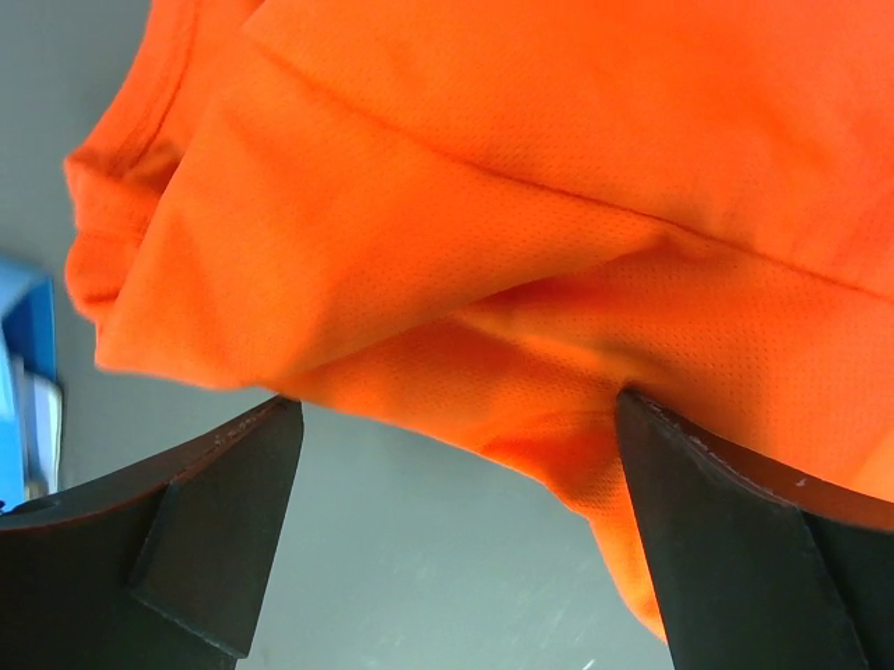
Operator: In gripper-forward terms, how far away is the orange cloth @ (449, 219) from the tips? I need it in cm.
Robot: 1.5 centimeters
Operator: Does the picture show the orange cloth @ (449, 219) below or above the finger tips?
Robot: above
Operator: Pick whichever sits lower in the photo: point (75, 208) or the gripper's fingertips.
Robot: the gripper's fingertips
